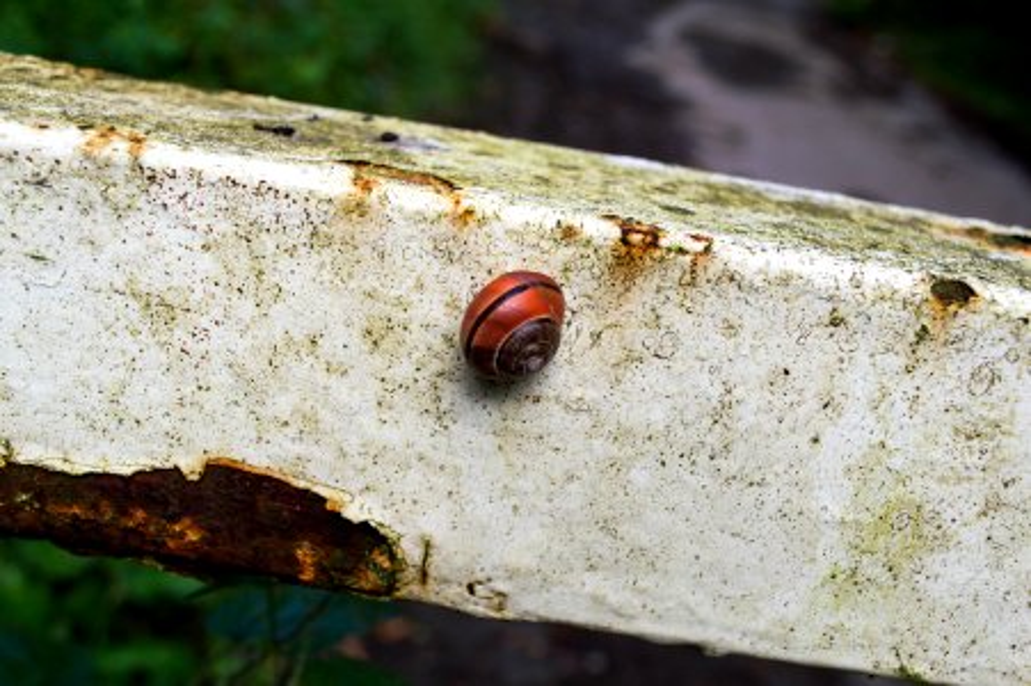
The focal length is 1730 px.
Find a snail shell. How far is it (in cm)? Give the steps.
Position in the image: (513, 325)
Edge pixels: (478, 371), (549, 277)
Size in the image = √((549 − 478)² + (371 − 277)²) = 118 px
True size ≈ 2.1 cm
Distance from the camera = focal length × true size / size in the image = 1730 × 2.1 / 118 = 30.8 cm
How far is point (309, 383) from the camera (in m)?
0.325
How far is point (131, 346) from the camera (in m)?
0.324
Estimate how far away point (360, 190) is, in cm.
31.8
